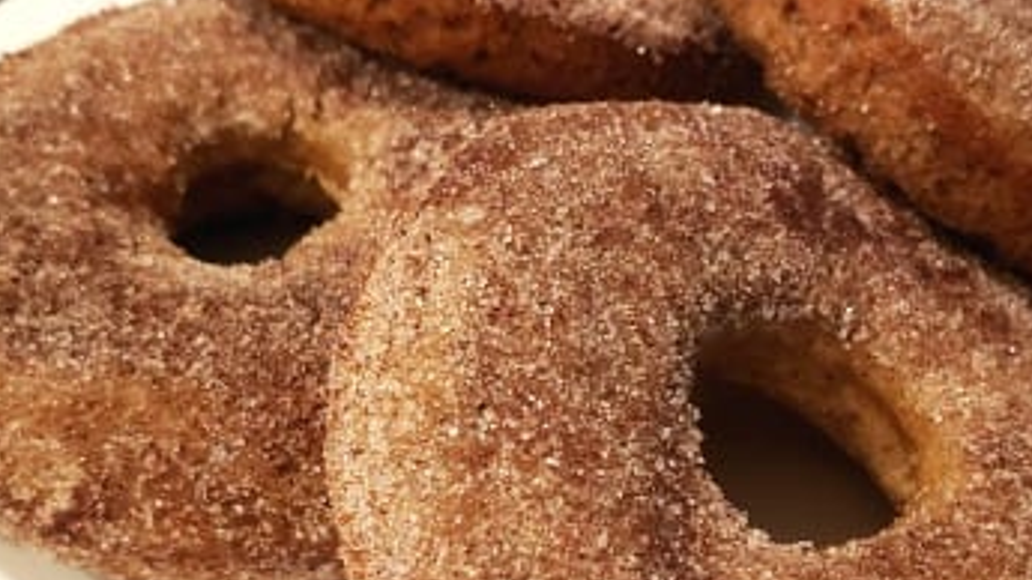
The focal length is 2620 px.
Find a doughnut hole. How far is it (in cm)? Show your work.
Position in the image: (803, 435)
Edge pixels: (704, 345), (892, 518)
Apparent size = √((892 - 704)² + (518 - 345)²) = 255 px
True size ≈ 2.4 cm
Distance = focal length · true size / apparent size = 2620 · 2.4 / 255 = 24.7 cm
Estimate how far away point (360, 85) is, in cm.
25.3
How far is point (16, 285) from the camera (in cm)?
23.4
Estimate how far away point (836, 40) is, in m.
0.24
